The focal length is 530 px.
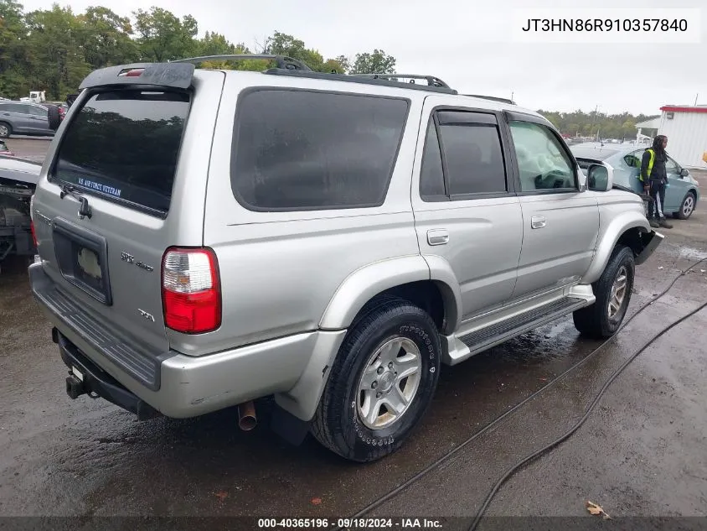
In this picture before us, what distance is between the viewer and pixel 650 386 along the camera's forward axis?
13.0 feet

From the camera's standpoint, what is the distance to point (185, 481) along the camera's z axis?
2.66m

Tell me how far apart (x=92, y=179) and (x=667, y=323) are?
17.5 ft

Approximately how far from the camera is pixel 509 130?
3567 millimetres

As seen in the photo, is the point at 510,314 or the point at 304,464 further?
the point at 510,314

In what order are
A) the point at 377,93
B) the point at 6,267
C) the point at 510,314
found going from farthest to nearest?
the point at 6,267 > the point at 510,314 > the point at 377,93

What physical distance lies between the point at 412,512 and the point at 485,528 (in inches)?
13.4

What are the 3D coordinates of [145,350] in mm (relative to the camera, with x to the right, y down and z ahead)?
(-912, 371, 2317)

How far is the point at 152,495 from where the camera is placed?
2561 millimetres

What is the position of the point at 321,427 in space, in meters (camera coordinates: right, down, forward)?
(-0.16, 0.80, 2.61)

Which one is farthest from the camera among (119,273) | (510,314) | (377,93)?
(510,314)

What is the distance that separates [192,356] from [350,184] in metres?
1.08

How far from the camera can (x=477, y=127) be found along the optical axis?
3.34 m

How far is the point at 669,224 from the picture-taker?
11291 millimetres

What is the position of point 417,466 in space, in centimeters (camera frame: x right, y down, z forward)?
(35, 110, 288)

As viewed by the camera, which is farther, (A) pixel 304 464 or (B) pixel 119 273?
(A) pixel 304 464

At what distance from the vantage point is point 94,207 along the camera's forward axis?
2.45 metres

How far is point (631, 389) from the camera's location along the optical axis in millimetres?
3904

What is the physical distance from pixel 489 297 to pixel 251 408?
1.69 m

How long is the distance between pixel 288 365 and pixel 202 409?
401mm

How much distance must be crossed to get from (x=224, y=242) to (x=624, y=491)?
7.90 feet

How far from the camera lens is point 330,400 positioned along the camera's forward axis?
256 cm

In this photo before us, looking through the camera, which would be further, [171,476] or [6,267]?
[6,267]
